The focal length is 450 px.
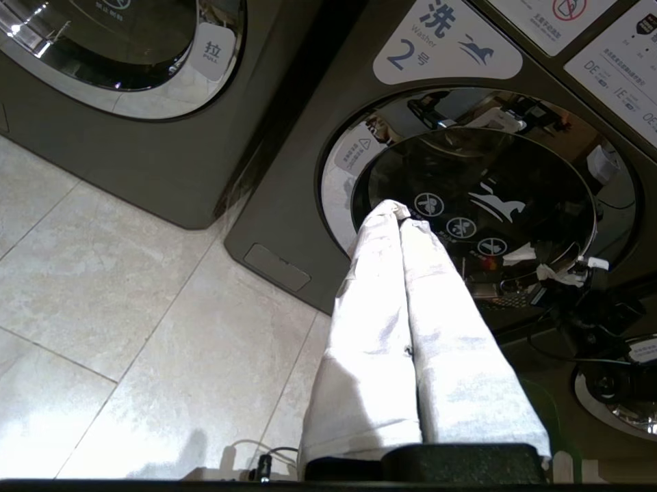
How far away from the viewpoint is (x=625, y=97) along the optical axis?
0.514 meters

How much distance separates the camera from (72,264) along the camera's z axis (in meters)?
1.069

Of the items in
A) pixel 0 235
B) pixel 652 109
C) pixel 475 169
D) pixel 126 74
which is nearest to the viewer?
pixel 652 109

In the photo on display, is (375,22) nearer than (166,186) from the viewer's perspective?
Yes

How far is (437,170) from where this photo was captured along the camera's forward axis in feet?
2.388

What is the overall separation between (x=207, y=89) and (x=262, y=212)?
0.308 m

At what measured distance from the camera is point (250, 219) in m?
1.058

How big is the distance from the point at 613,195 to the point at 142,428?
101.2 centimetres

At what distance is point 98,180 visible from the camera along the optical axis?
1128mm

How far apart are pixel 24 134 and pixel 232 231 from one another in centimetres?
51.1

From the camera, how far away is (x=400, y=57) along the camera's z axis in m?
0.595

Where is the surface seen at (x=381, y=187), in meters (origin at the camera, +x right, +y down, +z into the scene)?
(0.099, -0.105, 0.809)

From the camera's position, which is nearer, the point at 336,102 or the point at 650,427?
the point at 336,102

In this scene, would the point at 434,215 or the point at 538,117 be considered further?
the point at 434,215

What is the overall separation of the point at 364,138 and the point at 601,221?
40.4 cm

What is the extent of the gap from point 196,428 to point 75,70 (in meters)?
0.776

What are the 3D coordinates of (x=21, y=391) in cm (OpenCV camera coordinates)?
(-61.2, 29.4, 92.8)

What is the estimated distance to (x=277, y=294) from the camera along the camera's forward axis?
1.250 metres

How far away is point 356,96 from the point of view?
67.6 cm

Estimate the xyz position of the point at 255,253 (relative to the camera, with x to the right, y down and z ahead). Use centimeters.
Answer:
(-18.0, 2.0, 114.9)

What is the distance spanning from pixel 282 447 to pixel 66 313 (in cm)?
58.2

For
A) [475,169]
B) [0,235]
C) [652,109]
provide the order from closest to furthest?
[652,109] → [475,169] → [0,235]

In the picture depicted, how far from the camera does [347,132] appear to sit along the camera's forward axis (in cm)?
73.6
